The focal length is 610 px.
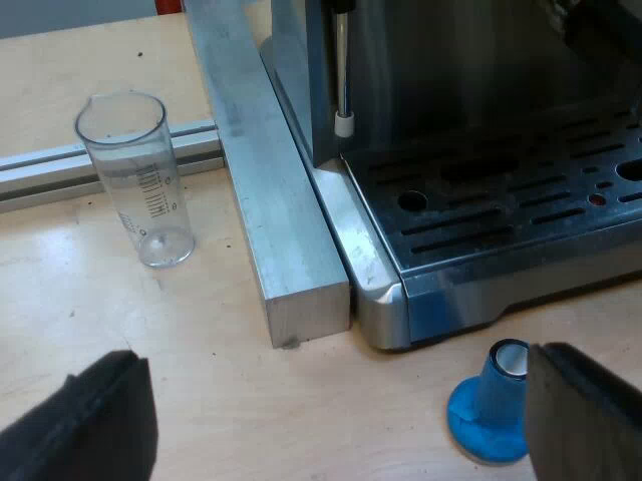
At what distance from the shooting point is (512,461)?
326 millimetres

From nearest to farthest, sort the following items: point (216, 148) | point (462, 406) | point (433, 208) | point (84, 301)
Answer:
point (462, 406)
point (433, 208)
point (84, 301)
point (216, 148)

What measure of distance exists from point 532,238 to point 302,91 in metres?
0.173

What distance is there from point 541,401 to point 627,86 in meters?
0.177

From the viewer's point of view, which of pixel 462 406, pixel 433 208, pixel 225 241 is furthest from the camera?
pixel 225 241

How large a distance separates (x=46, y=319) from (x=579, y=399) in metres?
0.379

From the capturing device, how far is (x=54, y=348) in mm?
386

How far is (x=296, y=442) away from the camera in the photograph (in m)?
0.341

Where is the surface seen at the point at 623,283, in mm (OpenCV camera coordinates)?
(197, 18, 410)

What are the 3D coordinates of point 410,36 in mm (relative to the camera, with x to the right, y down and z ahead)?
(49, -130, 364)

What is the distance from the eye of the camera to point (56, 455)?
8.2cm

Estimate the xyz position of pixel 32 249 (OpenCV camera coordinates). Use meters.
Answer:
(-0.214, -0.005, 0.442)

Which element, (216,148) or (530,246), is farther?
(216,148)

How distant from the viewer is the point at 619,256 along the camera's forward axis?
0.374 m

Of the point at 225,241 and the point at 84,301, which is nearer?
the point at 84,301

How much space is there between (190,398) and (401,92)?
231 millimetres

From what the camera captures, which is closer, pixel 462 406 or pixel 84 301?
pixel 462 406

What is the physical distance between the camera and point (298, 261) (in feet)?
1.187

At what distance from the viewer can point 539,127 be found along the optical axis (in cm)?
43.2

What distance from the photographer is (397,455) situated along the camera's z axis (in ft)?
1.098

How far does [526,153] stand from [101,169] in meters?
0.273

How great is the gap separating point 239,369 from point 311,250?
86 mm

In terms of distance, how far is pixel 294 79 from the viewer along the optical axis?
16.54 inches
